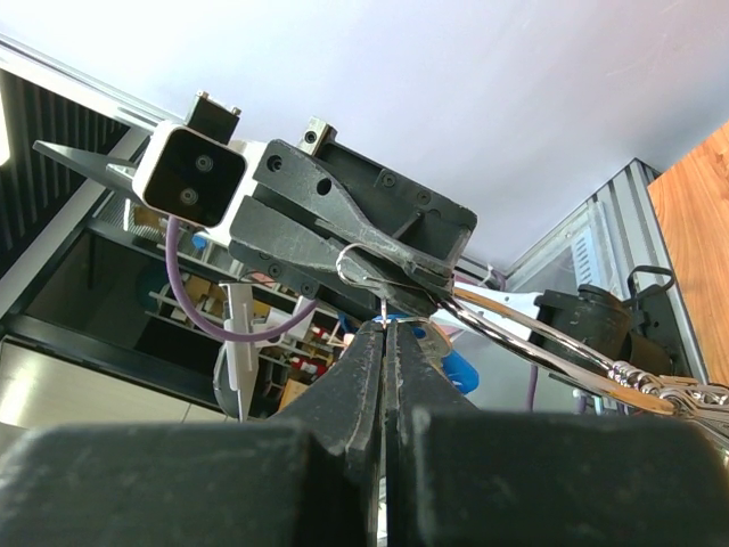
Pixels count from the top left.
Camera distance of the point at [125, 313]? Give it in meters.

4.16

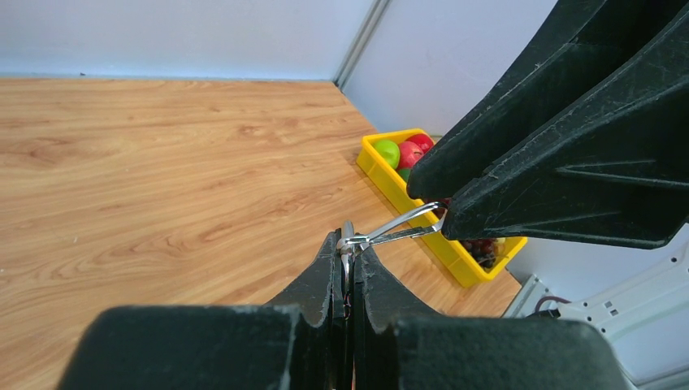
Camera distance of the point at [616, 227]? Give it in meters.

0.12

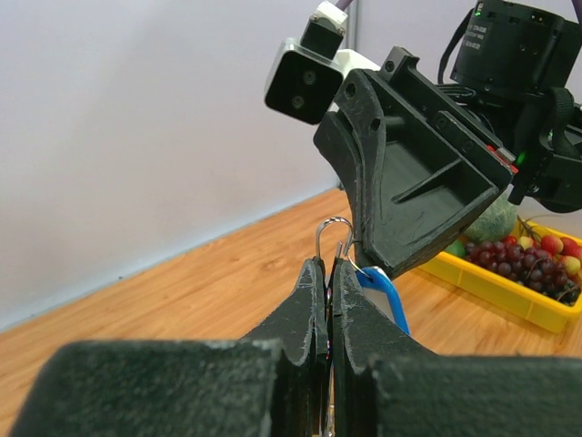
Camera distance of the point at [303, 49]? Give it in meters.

0.24

